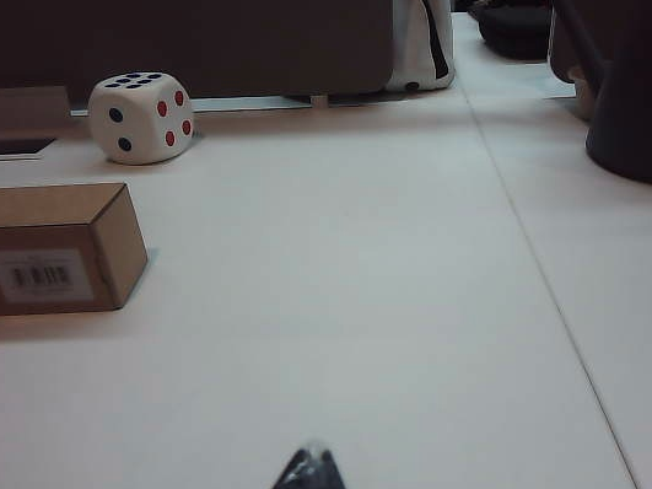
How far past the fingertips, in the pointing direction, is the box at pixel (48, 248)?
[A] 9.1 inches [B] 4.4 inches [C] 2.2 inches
A
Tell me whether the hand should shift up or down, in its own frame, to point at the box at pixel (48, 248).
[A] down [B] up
A
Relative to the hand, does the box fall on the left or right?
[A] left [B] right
A
